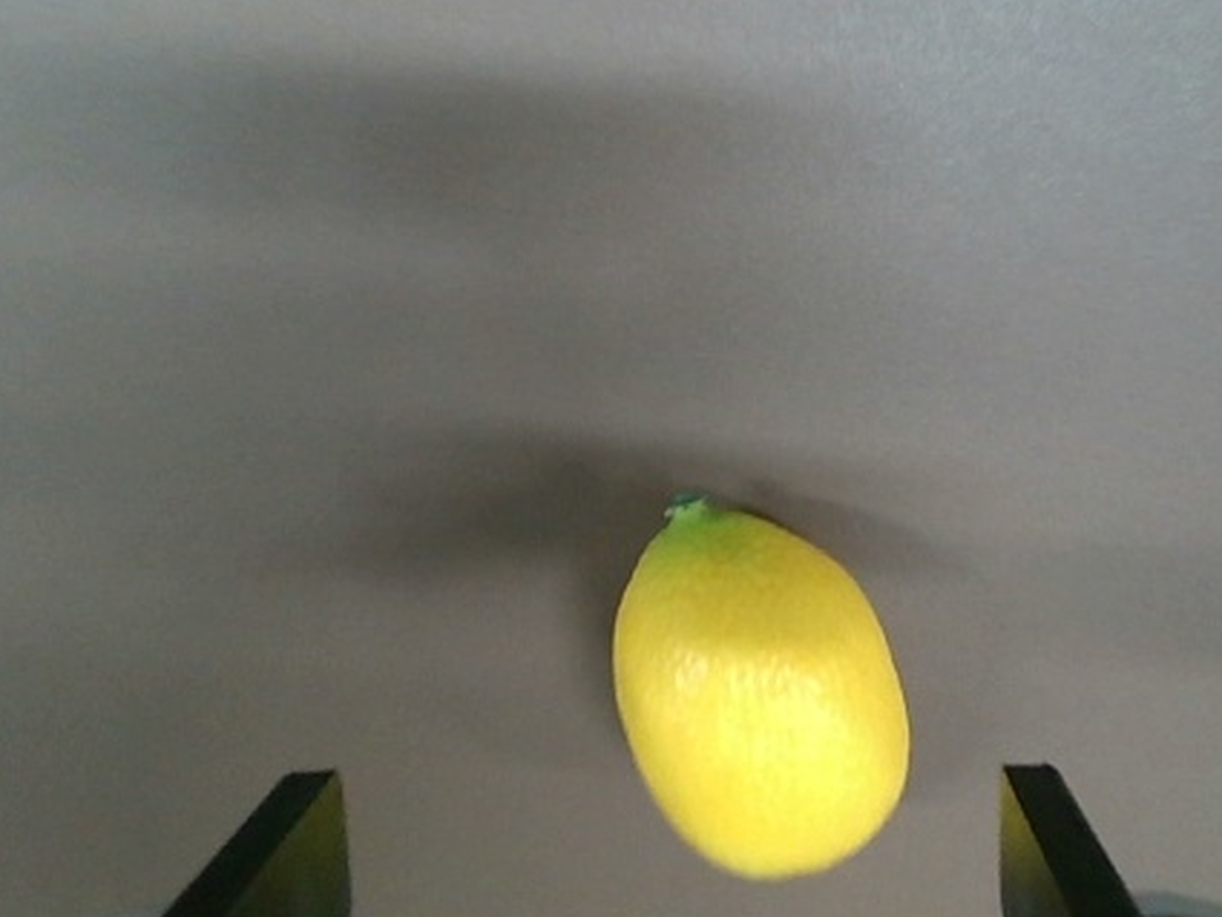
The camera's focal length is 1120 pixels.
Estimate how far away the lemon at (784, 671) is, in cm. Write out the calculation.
Physical size ≈ 6.2 cm
Edges: (625, 731), (884, 634)
Size in the image = √((884 - 625)² + (731 - 634)²) = 277 px
Distance from the camera = focal length · physical size / size in the image = 1120 · 6.2 / 277 = 25.1 cm
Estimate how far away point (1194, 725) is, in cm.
29.9
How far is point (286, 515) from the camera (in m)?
0.28
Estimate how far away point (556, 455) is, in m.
0.28
